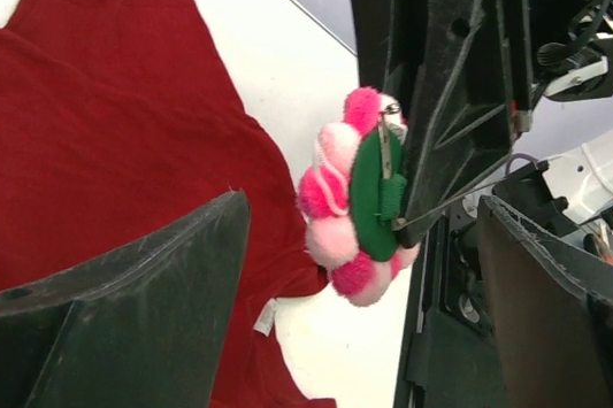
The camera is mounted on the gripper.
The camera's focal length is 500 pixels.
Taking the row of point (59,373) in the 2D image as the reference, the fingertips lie above it.
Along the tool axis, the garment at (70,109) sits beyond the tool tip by 170 millimeters.
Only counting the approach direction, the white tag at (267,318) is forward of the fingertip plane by 54 millimeters.
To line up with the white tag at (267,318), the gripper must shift left.
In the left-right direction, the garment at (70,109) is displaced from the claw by 225 millimeters to the left.
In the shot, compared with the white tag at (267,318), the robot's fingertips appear higher.
